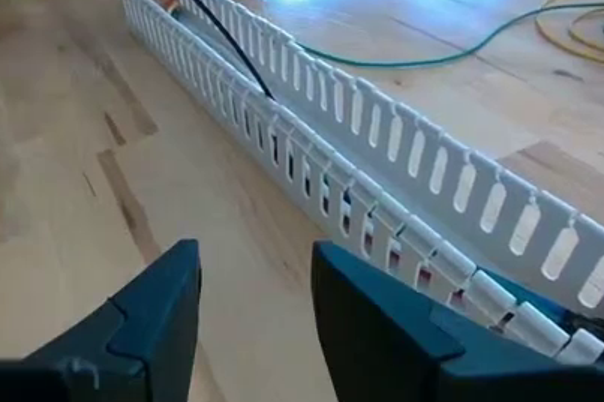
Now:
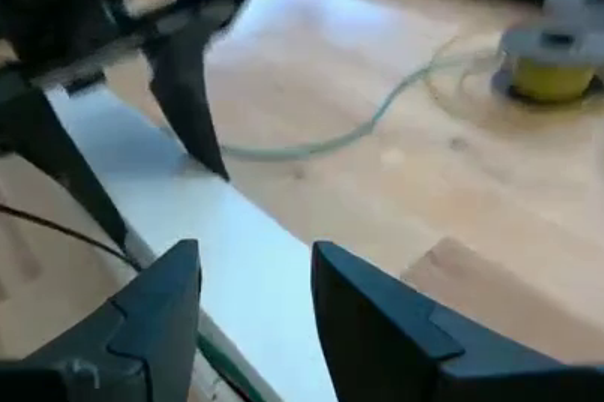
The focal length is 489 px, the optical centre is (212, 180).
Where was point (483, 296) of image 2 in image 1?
[574, 187]
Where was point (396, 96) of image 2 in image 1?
[502, 31]
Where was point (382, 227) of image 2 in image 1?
[480, 128]
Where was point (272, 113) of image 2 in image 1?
[376, 34]
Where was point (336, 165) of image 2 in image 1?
[438, 78]
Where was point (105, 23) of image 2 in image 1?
moved
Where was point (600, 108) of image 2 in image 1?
out of view
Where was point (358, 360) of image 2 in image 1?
on the gripper
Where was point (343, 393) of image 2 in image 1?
on the gripper
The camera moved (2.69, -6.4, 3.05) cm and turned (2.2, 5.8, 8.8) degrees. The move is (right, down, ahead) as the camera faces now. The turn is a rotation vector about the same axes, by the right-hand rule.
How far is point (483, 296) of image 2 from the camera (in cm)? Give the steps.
In image 1: (574, 187)
Lens distortion: small
With the camera's turn undone = (574, 187) rotated by (-2.2, -5.8, -8.8) degrees = (501, 156)
Disparity in y = 156 - 296 = -140 px
Pixels from centre = 156 - 180 = -24 px
Depth = (focal length · move down - pixels from centre · move ahead) / disparity = (489 · (-6.4) - (-24) · 3.05) / (-140) = (-3129.6 - (-73.2)) / (-140) = -3056.4 / (-140) = 21.8 cm
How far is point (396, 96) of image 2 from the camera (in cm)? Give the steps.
In image 1: (502, 31)
Lens distortion: small
With the camera's turn undone = (502, 31) rotated by (-2.2, -5.8, -8.8) degrees = (413, 22)
Disparity in y = 22 - 96 = -74 px
Pixels from centre = 22 - 180 = -158 px
Depth = (focal length · move down - pixels from centre · move ahead) / disparity = (489 · (-6.4) - (-158) · 3.05) / (-74) = (-3129.6 - (-481.9)) / (-74) = -2647.7 / (-74) = 35.8 cm
